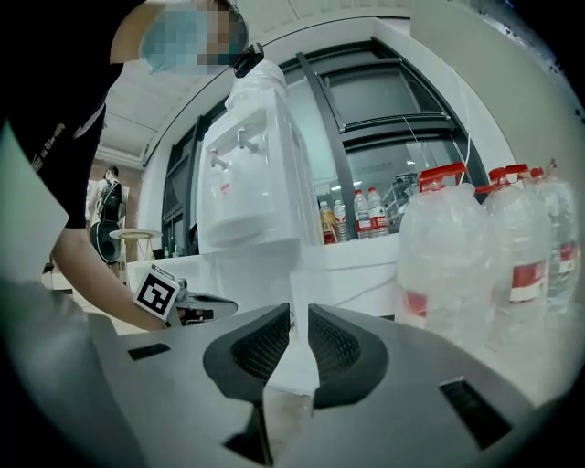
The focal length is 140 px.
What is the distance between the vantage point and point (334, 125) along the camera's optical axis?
2.705ft

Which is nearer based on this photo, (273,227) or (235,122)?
(273,227)

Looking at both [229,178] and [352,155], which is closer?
[229,178]

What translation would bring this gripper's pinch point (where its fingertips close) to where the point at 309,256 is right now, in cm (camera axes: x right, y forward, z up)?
(4.4, 22.6, -0.4)

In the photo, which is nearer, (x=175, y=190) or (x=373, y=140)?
(x=373, y=140)

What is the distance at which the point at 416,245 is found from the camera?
249 millimetres

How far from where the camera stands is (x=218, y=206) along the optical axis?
1.199 feet

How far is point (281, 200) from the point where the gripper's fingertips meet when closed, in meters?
0.199

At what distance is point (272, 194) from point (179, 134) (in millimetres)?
3189

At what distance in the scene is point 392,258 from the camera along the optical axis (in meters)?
0.428

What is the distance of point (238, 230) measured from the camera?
0.276m

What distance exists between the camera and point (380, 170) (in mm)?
783

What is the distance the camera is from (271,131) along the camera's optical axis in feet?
0.933

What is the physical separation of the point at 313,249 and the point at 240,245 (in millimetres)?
193

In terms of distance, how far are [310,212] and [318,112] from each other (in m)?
1.062

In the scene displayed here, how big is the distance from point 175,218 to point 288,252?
2294 millimetres

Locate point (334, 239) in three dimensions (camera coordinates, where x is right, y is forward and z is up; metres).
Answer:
(0.169, 0.573, -0.029)

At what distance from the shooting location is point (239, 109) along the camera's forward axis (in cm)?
34.0

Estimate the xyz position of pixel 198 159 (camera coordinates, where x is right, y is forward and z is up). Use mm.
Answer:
(-1325, 1560, 1024)

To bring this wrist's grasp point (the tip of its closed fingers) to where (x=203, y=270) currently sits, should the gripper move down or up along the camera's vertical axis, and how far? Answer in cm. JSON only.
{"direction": "down", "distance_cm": 6.0}

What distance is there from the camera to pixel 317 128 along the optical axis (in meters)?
0.910

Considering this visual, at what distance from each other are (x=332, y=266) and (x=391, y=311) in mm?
286

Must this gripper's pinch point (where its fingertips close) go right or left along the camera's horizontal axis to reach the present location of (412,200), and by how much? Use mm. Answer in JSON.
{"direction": "right", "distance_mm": 307}

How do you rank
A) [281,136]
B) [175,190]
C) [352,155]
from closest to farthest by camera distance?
[281,136], [352,155], [175,190]

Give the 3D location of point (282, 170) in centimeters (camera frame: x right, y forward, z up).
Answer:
(-2.3, 26.9, 12.9)

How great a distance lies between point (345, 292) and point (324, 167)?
78.5 cm

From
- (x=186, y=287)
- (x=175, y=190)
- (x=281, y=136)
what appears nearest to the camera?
(x=186, y=287)
